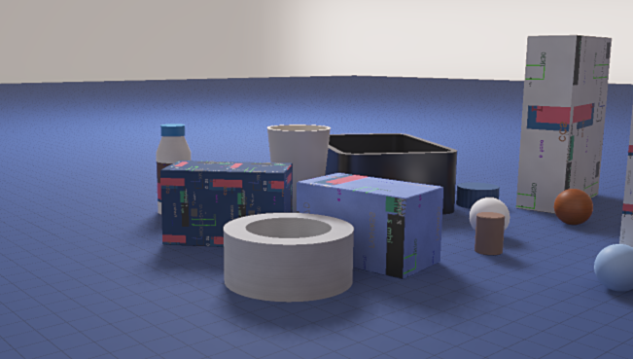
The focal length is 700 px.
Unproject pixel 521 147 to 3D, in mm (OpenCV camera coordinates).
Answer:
(263, -41, 911)

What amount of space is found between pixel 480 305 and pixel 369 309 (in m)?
0.09

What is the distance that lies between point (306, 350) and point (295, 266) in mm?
100

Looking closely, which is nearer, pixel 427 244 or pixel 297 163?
pixel 427 244

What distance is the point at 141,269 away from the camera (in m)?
0.64

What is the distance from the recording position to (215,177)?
2.326 feet

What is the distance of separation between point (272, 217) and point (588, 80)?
0.50m

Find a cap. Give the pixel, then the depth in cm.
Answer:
(474, 193), 91.5 cm

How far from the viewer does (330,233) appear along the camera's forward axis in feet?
1.95

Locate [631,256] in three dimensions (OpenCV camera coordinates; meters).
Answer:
(0.259, 0.063, 0.588)

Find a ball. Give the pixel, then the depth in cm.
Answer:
(619, 268), 58.6 cm

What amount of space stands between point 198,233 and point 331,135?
0.39 metres

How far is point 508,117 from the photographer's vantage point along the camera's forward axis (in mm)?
2299

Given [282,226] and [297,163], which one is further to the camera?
[297,163]

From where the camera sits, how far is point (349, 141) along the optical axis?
1064 millimetres

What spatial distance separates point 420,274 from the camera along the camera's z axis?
0.64 metres

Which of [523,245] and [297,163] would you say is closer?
[523,245]

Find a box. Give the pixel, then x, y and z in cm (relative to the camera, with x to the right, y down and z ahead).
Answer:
[380, 220], at (5.8, 3.7, 63.1)

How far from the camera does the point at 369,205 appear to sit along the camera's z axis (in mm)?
636

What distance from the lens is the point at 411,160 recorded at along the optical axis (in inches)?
34.02
